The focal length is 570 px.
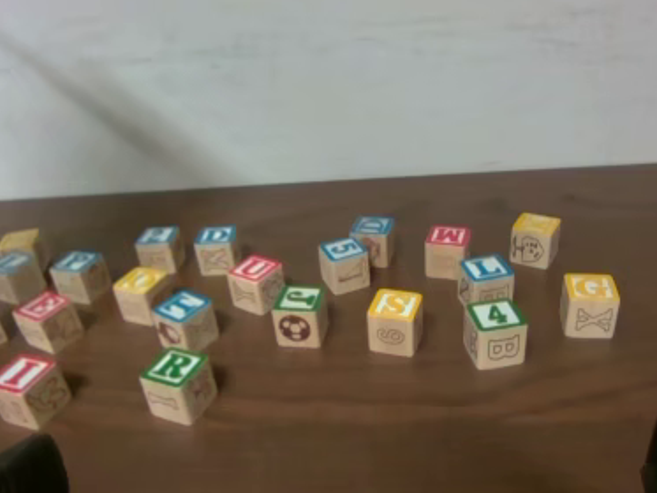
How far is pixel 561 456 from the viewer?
283 mm

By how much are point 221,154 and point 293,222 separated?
136 mm

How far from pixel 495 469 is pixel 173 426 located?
0.596 ft

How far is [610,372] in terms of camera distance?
13.03 inches

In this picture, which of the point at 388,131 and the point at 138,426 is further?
the point at 388,131

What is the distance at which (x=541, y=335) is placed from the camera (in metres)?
0.368

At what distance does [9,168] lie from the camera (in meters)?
0.651

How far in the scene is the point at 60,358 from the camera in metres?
0.397

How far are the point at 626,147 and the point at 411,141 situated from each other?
8.69 inches

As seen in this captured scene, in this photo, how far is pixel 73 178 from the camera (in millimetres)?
652

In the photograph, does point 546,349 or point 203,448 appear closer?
point 203,448

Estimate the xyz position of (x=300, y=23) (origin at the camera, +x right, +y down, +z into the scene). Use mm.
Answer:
(-26, -211, 551)

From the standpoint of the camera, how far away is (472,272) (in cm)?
38.6

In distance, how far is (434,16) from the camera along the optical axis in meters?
0.537

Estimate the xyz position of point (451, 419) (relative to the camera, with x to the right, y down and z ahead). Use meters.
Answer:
(0.069, 0.097, 0.312)

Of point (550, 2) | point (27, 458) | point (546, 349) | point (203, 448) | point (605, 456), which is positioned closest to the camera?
point (27, 458)

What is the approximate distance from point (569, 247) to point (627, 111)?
20.0 cm

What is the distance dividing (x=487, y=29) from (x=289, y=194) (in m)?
0.249

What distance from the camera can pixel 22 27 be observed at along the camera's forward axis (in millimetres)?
574

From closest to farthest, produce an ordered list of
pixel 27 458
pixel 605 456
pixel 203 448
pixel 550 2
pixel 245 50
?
1. pixel 27 458
2. pixel 605 456
3. pixel 203 448
4. pixel 550 2
5. pixel 245 50

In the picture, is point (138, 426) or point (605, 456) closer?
point (605, 456)

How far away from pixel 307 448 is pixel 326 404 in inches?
1.34

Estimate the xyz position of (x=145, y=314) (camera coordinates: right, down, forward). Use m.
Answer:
(-0.132, 0.049, 0.415)
